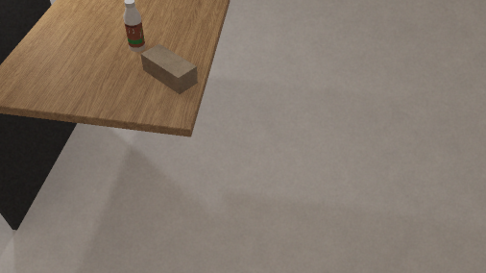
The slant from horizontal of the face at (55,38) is 0 deg.
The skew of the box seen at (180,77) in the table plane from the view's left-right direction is 41 deg.
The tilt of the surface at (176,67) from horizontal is 0 deg.
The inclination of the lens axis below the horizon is 47 deg.
